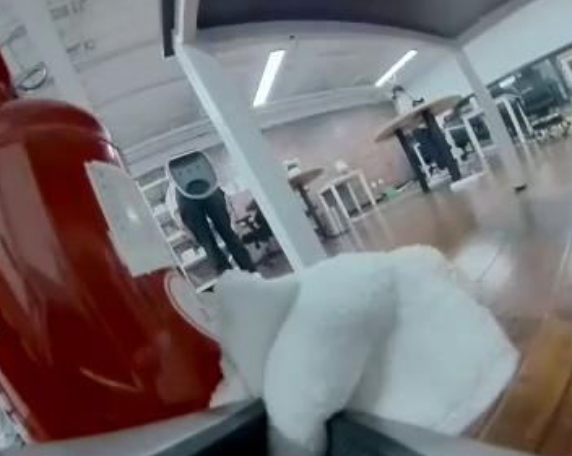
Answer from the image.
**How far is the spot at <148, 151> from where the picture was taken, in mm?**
About 3744 mm

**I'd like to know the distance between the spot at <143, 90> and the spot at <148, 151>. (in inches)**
About 41.2 in

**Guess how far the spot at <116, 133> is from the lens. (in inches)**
About 132.6 in

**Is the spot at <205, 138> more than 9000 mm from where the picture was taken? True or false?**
False

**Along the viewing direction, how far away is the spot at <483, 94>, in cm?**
About 84.8 cm

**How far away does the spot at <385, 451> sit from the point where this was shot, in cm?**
About 4.7 cm

